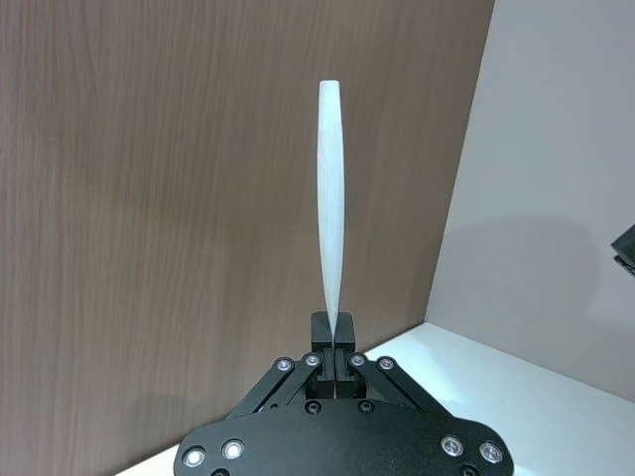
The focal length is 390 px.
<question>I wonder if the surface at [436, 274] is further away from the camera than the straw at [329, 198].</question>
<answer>yes</answer>
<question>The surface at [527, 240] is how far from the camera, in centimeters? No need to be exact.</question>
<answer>Around 73 cm.</answer>
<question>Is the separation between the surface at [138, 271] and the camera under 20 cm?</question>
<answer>no</answer>
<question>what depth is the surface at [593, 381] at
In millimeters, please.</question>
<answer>It's 690 mm away.</answer>
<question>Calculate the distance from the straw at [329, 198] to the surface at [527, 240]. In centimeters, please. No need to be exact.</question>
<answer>My estimate is 68 cm.</answer>
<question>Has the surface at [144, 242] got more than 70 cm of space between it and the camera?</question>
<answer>no</answer>
